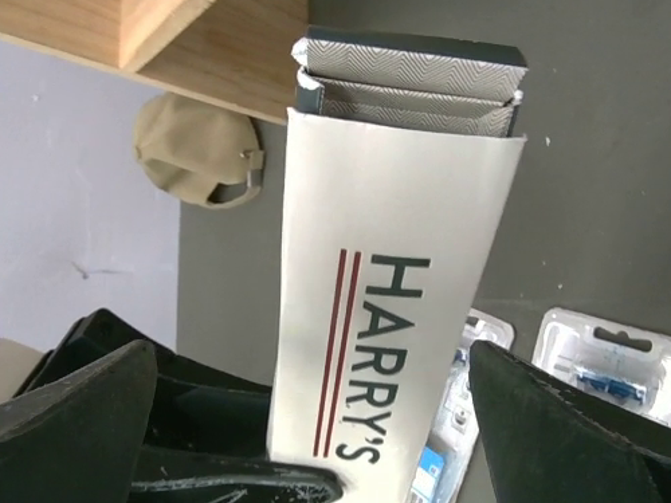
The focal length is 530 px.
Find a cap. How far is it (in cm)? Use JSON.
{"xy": [197, 148], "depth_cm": 63.0}
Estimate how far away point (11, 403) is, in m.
0.097
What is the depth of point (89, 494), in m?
0.106
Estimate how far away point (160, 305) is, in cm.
88.7
